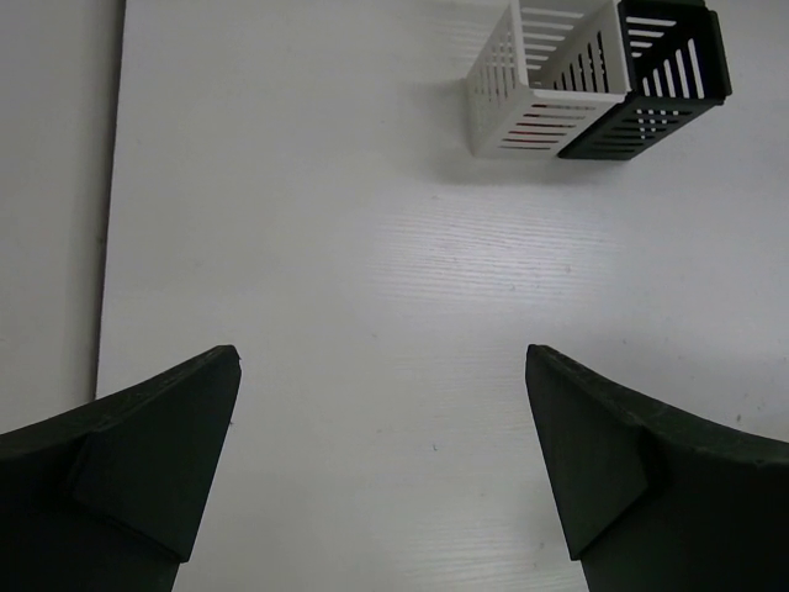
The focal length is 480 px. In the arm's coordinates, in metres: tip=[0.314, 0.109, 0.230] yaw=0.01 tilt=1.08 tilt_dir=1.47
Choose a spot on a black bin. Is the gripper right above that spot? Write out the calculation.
Black bin: pixel (674, 54)
Where the gripper would land: (331, 376)
Gap right in the image ≈ 0.269 m
Gap up in the image ≈ 0.254 m
Image right, in the arm's axes = (cos(yaw), sin(yaw)) = (cos(0.01), sin(0.01)) = (1.000, 0.010)
Image up, in the arm's axes = (-sin(yaw), cos(yaw)) = (-0.010, 1.000)
Move = gap right · image right + gap up · image up = 0.269 · (1.000, 0.010) + 0.254 · (-0.010, 1.000) = (0.266, 0.257) m
Target = tip + move = (0.314, 0.109) + (0.266, 0.257) = (0.580, 0.366) m
Length of the move = √(0.266² + 0.257²) = 0.370 m
Lined up (within 0.02 m)? 0.370 ≥ 0.02, so no
